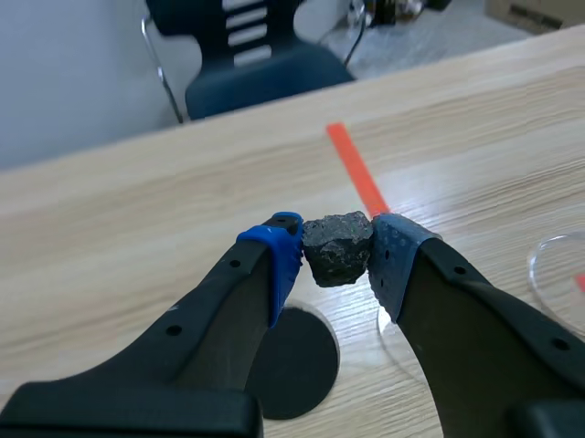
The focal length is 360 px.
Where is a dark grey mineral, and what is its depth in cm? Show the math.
Location: (338, 241)
Edges: (334, 215), (344, 284)
Apparent size = √((344 − 334)² + (284 − 215)²) = 70 px
Physical size ≈ 2.7 cm
Depth = focal length × physical size / apparent size = 360 × 2.7 / 70 = 13.9 cm
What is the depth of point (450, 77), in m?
0.445
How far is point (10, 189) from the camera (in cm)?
38.8
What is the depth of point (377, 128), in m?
0.404
